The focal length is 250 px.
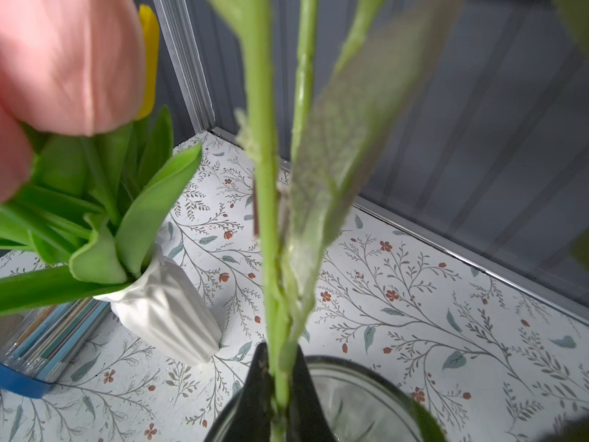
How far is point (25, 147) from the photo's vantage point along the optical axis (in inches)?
2.68

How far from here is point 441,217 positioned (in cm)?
39.0

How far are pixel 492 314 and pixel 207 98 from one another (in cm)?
63.7

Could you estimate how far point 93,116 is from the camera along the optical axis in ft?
0.23

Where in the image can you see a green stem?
(264, 191)

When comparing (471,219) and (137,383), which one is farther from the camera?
(471,219)

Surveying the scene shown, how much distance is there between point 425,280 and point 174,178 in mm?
359

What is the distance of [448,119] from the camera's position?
31.0 centimetres

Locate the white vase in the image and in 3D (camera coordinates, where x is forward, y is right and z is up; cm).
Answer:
(168,305), at (18.8, -9.8, -6.1)

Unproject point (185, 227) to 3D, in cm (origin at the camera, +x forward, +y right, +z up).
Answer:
(42.4, -19.2, -1.1)

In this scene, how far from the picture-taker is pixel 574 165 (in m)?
0.26

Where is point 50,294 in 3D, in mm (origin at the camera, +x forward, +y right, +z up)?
(121, -125, -35)

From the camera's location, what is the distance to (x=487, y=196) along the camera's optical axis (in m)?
0.33

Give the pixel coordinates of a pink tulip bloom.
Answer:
[61, 65]

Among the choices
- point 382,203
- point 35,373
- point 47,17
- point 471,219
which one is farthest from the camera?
point 382,203

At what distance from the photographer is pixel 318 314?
0.33 metres

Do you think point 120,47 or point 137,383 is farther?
point 137,383

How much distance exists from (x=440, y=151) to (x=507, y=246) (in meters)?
0.15

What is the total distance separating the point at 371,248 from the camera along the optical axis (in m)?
0.39

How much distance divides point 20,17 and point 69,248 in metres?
0.09
